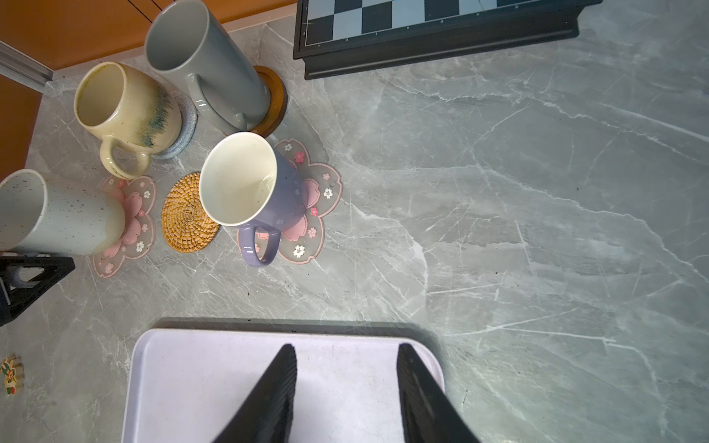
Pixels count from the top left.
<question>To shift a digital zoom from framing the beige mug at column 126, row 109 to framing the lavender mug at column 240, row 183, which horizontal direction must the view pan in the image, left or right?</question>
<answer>right</answer>
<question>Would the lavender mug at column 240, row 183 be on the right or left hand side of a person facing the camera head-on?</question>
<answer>right</answer>
